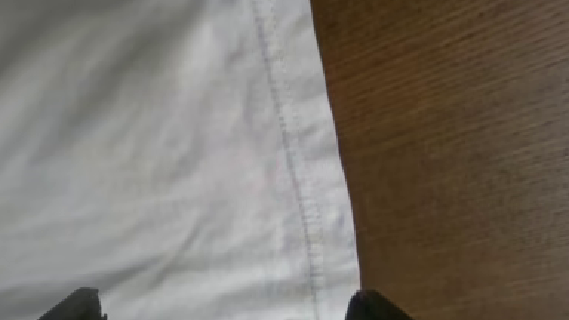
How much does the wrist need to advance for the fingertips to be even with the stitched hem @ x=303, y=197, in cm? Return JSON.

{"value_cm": 9.7}

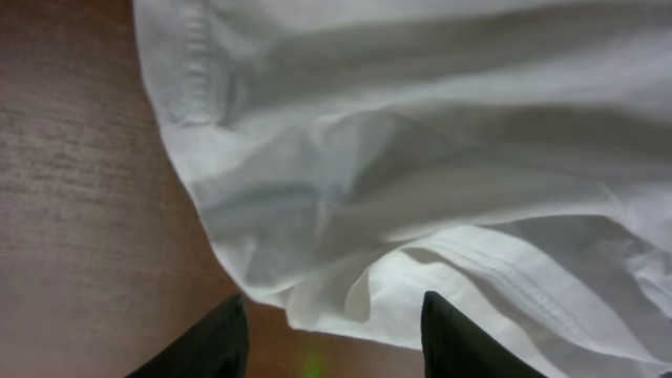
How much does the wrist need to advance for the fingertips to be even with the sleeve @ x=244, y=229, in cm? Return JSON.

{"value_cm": 4.3}

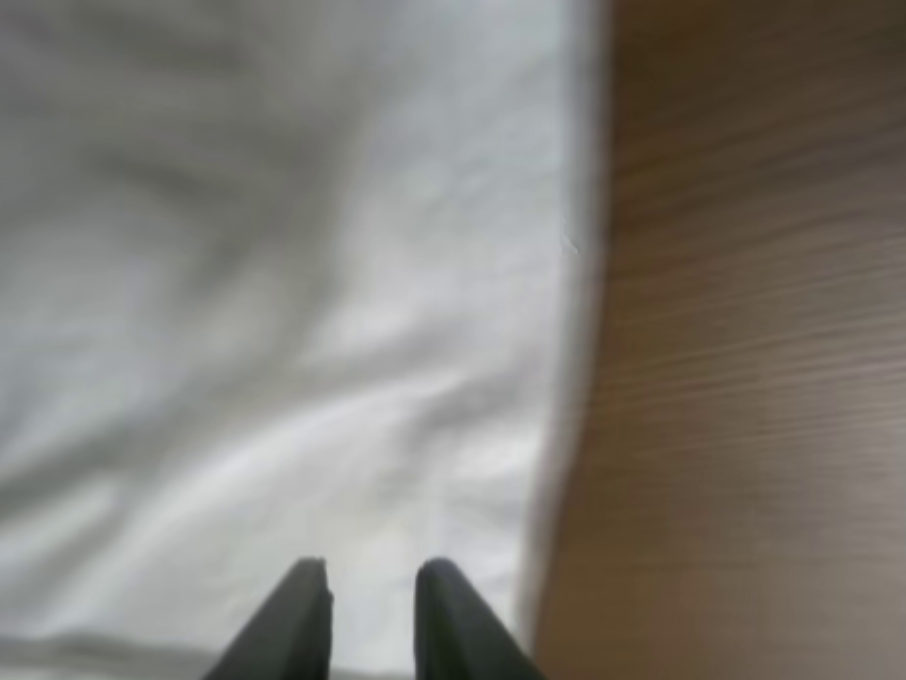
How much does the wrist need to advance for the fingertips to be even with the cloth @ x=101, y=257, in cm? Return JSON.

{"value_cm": 7.4}

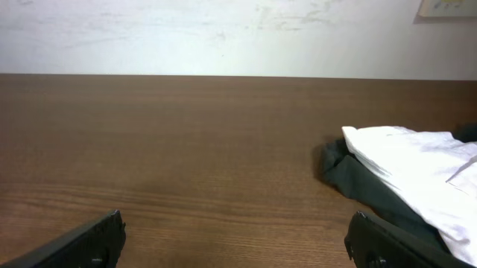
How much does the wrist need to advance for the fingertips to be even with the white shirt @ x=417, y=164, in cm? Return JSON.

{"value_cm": 20.6}

